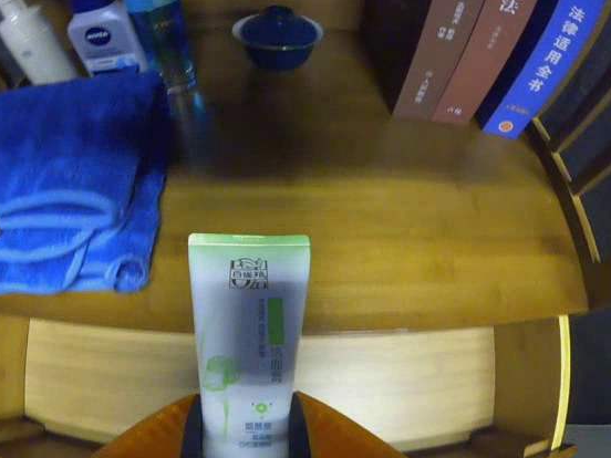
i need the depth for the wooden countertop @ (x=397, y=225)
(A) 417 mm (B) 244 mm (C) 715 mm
(B)
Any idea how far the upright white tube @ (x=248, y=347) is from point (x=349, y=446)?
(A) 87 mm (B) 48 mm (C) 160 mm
(B)
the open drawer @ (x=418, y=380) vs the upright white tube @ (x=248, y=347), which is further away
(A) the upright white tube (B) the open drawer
(B)
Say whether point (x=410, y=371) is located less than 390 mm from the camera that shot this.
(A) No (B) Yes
(B)
